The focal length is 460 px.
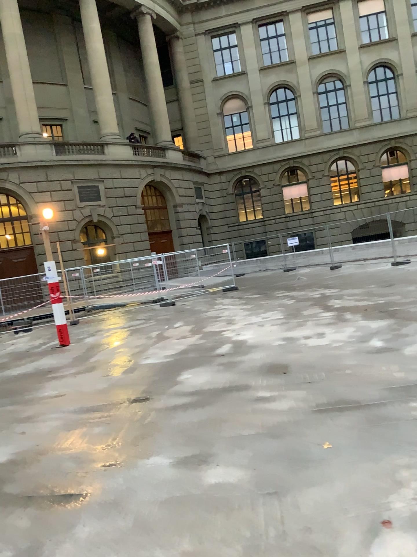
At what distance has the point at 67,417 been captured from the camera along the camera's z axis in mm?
4785

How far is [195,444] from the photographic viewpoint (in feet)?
11.8

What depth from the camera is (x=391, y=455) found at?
9.66 ft

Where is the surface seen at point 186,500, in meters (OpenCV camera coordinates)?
(-0.12, 1.36, 2.76)

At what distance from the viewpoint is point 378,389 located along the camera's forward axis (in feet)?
13.8

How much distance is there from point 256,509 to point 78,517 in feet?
3.56

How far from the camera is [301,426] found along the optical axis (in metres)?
3.61

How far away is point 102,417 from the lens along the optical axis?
15.2ft

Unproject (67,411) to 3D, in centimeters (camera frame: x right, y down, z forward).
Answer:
(-152, 150, 500)

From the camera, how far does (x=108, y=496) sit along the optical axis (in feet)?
9.77

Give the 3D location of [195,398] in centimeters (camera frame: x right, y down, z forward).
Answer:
(-13, 131, 480)

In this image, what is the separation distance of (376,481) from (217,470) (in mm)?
1007

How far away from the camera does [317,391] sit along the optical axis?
4410mm

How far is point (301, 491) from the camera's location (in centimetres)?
264
